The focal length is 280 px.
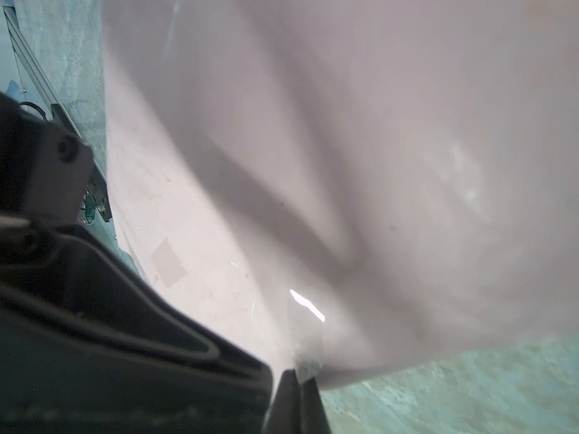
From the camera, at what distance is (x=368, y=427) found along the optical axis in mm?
192

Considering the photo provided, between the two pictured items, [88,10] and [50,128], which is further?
[88,10]

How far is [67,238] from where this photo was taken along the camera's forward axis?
0.077 m

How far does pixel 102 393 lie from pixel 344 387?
0.191 meters

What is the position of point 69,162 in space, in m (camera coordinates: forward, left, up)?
(0.089, 0.068, 0.016)

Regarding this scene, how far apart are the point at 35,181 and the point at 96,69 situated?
319mm

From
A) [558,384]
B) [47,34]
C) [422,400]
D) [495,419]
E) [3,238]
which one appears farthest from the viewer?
[47,34]

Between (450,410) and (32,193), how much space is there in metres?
0.199

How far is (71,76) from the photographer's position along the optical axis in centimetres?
39.1

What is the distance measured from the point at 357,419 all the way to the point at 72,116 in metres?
0.550

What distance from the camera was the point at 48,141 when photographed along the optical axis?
8.1 cm

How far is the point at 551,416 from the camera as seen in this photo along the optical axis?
0.362ft

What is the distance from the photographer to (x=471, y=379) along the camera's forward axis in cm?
13.0

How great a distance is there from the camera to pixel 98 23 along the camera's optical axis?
0.286 meters

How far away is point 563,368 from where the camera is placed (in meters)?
0.103

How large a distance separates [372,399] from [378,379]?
0.067 ft

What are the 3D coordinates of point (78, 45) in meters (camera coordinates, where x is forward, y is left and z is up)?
(0.338, 0.245, 0.187)

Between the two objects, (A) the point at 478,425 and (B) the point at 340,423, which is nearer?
(A) the point at 478,425

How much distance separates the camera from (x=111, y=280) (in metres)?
0.072

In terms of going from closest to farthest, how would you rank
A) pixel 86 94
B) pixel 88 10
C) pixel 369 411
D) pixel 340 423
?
pixel 369 411, pixel 340 423, pixel 88 10, pixel 86 94

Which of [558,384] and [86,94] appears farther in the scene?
[86,94]

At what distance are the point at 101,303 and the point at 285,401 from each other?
55 millimetres

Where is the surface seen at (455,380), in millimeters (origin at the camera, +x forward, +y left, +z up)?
(136, -84, -78)
